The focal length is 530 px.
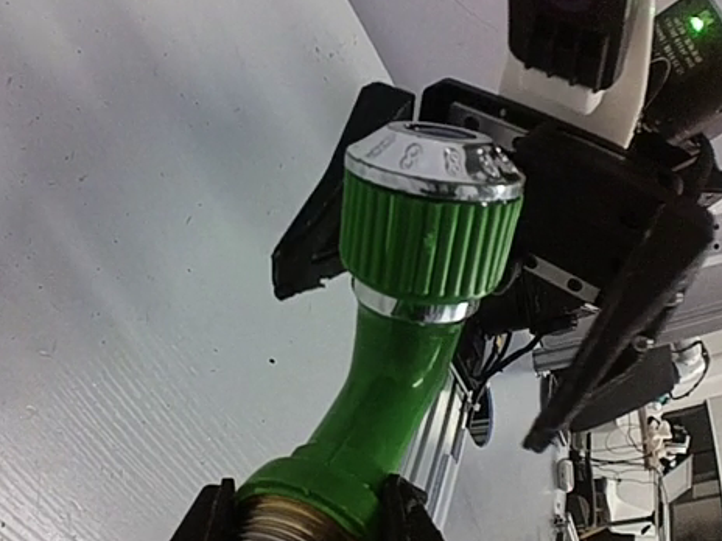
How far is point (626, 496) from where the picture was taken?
323.0cm

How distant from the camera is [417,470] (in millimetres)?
437

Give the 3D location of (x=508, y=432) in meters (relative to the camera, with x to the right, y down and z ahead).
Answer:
(0.197, 0.216, 0.666)

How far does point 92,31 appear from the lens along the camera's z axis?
0.26 m

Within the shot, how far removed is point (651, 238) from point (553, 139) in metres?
0.05

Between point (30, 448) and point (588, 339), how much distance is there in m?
0.21

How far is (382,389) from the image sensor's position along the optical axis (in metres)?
0.11

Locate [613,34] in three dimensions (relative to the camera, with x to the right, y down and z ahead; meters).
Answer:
(0.069, -0.061, 0.122)

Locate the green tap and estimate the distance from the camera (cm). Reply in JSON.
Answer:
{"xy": [394, 384], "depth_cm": 10.8}

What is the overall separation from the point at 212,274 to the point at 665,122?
252 mm

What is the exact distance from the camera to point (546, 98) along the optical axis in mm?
171

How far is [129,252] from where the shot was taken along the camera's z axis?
25.3cm

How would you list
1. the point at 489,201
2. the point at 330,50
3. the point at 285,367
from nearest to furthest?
the point at 489,201
the point at 285,367
the point at 330,50

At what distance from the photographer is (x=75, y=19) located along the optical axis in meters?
0.24

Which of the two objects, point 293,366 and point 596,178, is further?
point 293,366

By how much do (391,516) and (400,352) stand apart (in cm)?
3.5

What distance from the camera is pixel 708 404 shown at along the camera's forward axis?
16.205 ft

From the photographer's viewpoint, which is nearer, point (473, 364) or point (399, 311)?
point (399, 311)

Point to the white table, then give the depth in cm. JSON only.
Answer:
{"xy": [13, 260], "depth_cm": 19.5}
